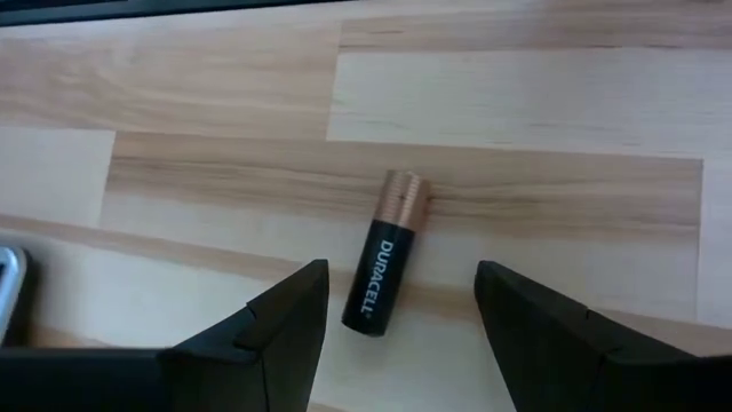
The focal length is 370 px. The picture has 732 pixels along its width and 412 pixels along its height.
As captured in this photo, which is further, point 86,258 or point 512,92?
point 86,258

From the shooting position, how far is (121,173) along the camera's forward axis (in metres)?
0.155

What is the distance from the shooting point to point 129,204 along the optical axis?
0.152 m

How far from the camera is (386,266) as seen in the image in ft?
0.344

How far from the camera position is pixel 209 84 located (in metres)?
0.148

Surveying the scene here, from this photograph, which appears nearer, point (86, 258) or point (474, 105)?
point (474, 105)

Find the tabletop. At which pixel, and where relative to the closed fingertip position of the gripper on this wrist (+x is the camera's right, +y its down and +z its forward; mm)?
(516, 103), offset (35, -52, 3)

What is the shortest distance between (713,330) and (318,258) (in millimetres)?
108

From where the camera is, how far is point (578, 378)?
6.2cm

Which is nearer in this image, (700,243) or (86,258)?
(700,243)

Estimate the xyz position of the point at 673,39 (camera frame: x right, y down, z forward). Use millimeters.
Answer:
(85, -48, 103)

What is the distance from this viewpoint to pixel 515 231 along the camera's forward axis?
10.7cm

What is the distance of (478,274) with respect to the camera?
0.101 metres

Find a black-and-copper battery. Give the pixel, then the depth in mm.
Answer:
(383,252), 105 mm

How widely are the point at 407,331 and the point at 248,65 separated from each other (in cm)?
11.5

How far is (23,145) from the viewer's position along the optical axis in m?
0.177

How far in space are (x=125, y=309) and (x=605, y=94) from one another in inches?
7.23

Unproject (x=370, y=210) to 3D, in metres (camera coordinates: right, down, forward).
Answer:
(0.000, 0.000, 0.121)

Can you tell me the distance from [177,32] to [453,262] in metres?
0.149
